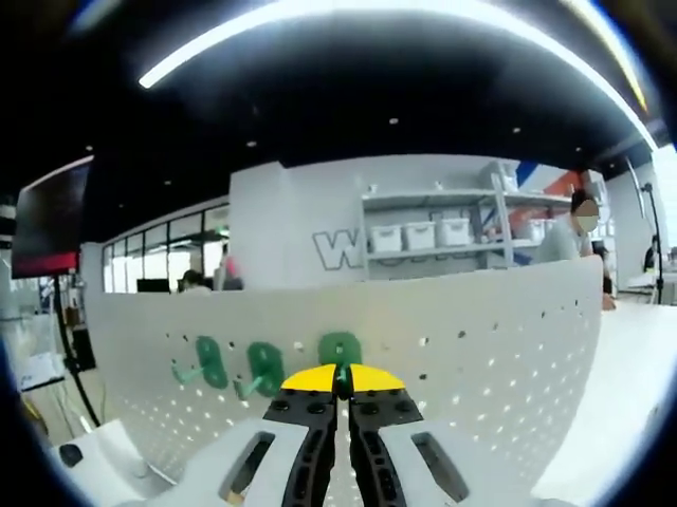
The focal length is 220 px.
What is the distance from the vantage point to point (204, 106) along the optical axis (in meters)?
1.460

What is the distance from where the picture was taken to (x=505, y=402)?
0.116 metres

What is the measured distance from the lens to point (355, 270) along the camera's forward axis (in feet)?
8.690

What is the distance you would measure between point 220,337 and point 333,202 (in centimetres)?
268.5

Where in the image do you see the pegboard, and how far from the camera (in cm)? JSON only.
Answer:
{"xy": [497, 349], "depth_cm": 12.0}

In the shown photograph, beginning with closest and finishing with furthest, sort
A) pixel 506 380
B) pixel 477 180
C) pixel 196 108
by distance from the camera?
pixel 506 380 → pixel 196 108 → pixel 477 180

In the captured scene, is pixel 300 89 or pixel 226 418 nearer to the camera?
pixel 226 418

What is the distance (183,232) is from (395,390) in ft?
15.044

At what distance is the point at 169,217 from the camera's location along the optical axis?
11.468ft

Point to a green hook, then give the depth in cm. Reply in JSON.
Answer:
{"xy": [340, 350], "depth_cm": 12.9}

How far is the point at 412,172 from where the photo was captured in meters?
2.590

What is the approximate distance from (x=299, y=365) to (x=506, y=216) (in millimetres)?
2446

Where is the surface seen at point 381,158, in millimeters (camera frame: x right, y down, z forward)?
(499, -1320, 2643)

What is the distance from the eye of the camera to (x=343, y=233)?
268.1 cm

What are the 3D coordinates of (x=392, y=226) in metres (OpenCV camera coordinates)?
(0.461, -0.319, 2.000)

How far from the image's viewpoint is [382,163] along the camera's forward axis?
2640mm

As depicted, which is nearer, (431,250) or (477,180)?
(431,250)

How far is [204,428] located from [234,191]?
3.033m

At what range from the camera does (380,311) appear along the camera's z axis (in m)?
0.130
